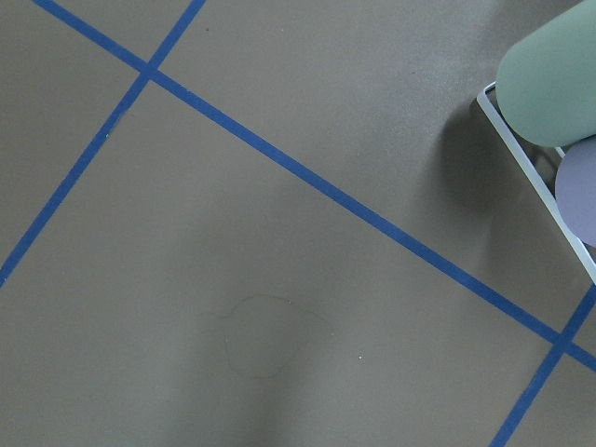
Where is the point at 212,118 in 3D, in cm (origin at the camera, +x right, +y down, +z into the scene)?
(-7.1, -8.5, 35.5)

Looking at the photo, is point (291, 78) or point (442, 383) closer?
point (442, 383)

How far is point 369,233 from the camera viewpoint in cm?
34.4

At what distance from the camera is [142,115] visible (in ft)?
1.172

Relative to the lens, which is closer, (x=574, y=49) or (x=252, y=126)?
(x=574, y=49)

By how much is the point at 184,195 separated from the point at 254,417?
0.608 feet

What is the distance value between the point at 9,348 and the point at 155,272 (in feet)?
0.439

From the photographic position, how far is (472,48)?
352 millimetres

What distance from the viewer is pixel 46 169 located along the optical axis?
35.6 cm

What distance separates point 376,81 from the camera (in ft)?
1.157

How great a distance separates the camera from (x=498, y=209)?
342 millimetres

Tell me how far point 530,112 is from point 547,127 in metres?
0.014

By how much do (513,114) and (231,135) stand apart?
0.208 m

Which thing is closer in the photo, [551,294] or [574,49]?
[574,49]

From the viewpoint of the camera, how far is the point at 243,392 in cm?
33.8

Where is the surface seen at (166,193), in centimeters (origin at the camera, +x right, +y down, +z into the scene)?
(-10.8, -2.4, 35.2)

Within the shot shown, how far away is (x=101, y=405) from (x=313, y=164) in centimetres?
25.7

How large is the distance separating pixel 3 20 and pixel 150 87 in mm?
144

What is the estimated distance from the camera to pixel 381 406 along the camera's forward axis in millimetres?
334

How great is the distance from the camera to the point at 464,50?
352 millimetres

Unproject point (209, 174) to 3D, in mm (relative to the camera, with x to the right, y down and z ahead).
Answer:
(-72, -39, 352)
